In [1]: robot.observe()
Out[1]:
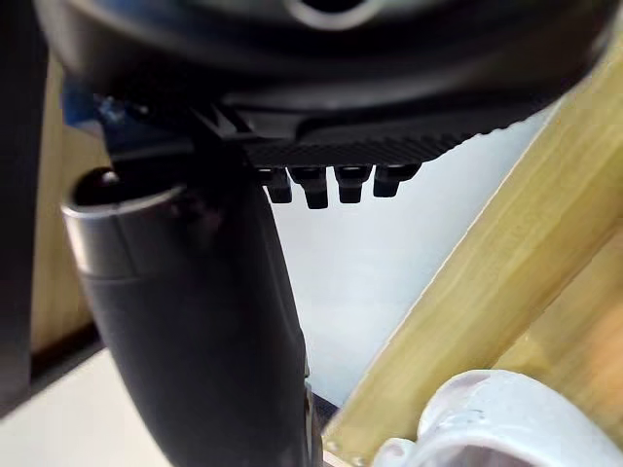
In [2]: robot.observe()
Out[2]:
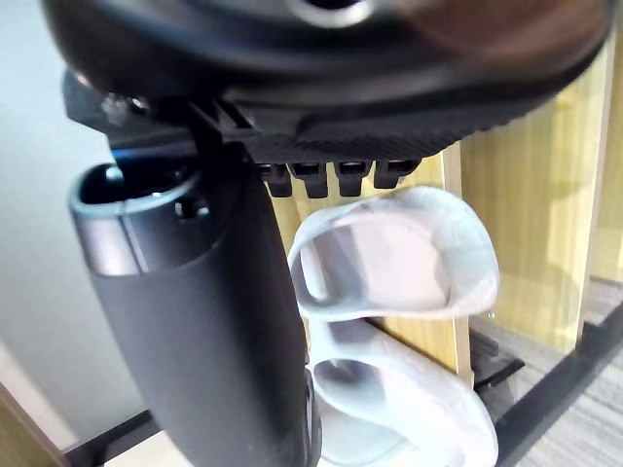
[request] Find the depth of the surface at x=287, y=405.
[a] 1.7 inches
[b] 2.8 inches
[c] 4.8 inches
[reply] b
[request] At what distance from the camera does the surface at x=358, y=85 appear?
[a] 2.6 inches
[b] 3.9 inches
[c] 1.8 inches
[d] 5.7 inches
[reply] c
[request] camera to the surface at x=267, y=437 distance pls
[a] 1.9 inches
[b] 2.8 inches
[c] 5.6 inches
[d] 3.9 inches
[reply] b
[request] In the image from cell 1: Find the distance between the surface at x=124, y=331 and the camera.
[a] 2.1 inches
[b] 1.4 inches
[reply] a
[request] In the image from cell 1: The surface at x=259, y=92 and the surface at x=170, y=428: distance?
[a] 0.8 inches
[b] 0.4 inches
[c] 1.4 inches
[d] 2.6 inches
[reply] d
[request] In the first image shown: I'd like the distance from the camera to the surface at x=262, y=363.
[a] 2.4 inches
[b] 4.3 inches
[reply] a
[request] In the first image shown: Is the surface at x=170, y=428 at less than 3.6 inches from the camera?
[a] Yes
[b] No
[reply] a
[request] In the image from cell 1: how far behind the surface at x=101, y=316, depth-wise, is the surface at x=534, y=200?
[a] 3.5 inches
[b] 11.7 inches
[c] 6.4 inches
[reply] a
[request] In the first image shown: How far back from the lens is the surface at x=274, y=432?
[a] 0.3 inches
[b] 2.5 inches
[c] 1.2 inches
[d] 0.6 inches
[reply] b
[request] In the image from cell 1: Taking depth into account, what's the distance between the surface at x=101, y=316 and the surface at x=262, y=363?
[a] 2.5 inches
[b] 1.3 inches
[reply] b
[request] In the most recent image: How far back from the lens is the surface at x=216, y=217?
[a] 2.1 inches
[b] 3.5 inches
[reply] a
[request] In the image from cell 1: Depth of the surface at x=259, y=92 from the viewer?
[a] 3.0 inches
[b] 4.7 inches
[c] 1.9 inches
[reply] c
